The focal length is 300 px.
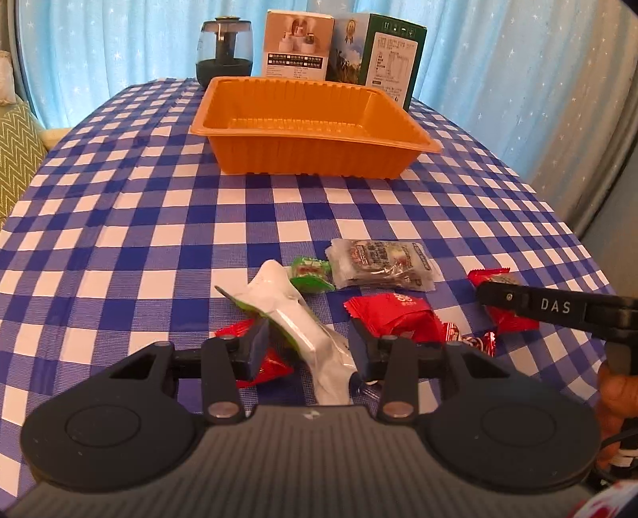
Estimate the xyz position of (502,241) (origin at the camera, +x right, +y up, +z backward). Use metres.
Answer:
(0.228, 0.013, -0.303)

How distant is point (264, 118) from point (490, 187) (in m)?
0.370

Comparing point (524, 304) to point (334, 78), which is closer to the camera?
point (524, 304)

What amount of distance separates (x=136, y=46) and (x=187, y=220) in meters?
0.919

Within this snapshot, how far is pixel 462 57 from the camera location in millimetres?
690

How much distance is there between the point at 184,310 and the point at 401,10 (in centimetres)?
88.5

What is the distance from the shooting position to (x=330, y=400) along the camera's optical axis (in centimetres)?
15.8

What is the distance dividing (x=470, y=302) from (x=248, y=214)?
0.716 feet

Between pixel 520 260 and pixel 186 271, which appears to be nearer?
pixel 186 271

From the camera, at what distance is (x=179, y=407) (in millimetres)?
57

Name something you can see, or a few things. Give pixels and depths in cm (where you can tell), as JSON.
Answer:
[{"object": "orange tray", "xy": [315, 155], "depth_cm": 30.6}, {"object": "dark glass jar", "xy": [224, 50]}, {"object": "long white-and-green wrapped snack", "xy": [295, 315], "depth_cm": 17.8}, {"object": "small red candy", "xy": [267, 365]}, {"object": "light blue curtain", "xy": [120, 48], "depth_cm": 67.2}, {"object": "white box", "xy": [299, 46], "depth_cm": 48.8}]

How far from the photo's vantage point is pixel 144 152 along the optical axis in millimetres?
332

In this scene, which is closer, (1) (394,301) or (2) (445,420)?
(2) (445,420)

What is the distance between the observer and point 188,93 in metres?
0.525

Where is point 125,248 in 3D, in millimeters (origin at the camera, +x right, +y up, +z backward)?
(-160, 4, -222)

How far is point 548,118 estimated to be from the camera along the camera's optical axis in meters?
0.779

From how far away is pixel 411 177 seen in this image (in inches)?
14.71

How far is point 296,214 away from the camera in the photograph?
28.2 centimetres
